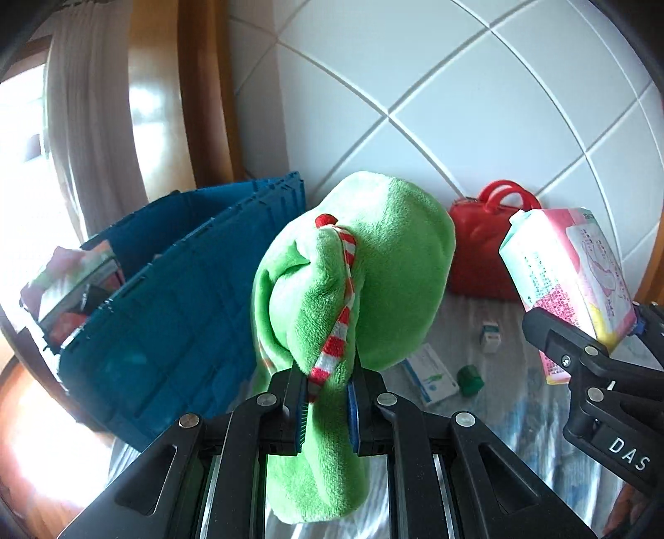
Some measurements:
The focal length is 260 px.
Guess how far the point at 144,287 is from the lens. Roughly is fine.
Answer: Looks like 7 inches.
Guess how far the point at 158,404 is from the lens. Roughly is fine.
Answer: Looks like 7 inches.
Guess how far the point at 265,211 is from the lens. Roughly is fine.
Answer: Looks like 15 inches.
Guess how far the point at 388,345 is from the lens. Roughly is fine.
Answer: Looks like 5 inches.
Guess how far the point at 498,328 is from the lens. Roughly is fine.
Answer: Looks like 17 inches.
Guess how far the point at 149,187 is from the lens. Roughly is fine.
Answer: Looks like 28 inches.
